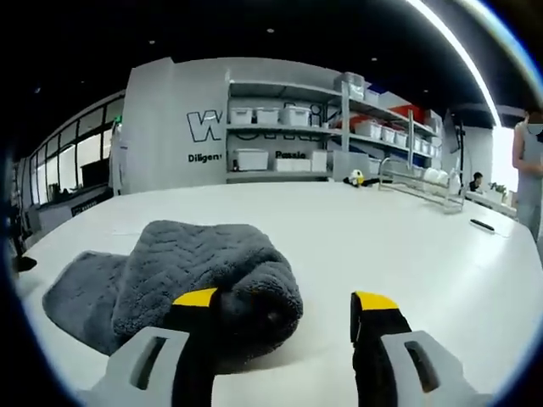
Q1. does the camera sit more than 150 cm from the spot at pixel (353, 198)
Answer yes or no.
A1. No.

Q2. Which object, the spot at pixel (422, 214) or the spot at pixel (265, 89), has more distance to the camera?
A2. The spot at pixel (265, 89).

Q3. Given 100 cm, is the spot at pixel (277, 153) nearer the camera than that? Answer yes or no.
A3. No.

